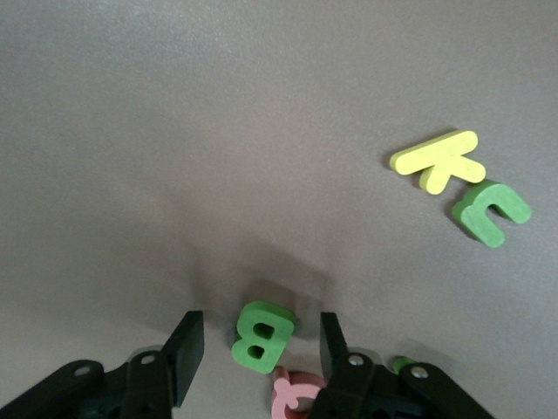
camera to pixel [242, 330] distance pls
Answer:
15.3 cm
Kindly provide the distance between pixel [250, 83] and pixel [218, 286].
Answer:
9.0 cm
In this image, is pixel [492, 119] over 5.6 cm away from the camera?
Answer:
Yep
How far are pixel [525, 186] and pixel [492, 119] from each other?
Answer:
3.3 cm
